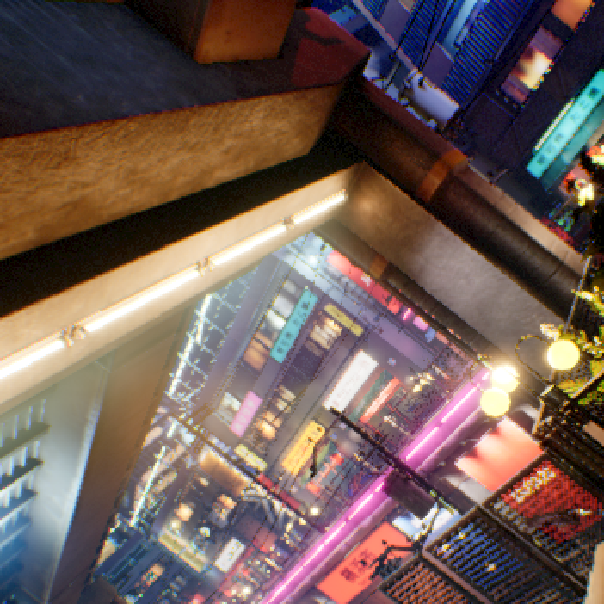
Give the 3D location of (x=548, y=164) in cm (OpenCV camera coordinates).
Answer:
(1033, -565, 2283)

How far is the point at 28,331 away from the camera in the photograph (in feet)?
21.1

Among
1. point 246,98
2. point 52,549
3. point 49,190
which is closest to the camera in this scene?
point 49,190

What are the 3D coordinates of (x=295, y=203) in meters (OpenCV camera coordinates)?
(-0.03, -1.71, 10.68)

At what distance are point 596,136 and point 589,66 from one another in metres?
2.45

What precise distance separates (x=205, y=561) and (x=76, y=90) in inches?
2230

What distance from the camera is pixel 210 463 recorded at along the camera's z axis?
47.2 metres

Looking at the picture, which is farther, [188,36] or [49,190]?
[188,36]

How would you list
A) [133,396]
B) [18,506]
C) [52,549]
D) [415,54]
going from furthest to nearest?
1. [415,54]
2. [52,549]
3. [18,506]
4. [133,396]

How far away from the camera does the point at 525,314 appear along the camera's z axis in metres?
11.8

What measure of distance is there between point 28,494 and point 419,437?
12.2 meters

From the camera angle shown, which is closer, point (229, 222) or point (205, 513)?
point (229, 222)

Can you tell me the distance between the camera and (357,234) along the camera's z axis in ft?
43.6

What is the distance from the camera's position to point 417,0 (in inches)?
1012

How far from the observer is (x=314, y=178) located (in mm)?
10985

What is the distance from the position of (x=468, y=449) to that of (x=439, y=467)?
2.00m

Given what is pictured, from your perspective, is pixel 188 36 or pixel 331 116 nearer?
pixel 188 36

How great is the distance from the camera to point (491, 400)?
5077 millimetres

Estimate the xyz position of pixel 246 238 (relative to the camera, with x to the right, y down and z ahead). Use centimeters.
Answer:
(-84, -99, 980)

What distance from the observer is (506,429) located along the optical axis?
50.4ft

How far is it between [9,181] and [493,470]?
14833mm

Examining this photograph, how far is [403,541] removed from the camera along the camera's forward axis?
20099mm

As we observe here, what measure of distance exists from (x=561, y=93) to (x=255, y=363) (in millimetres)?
23780
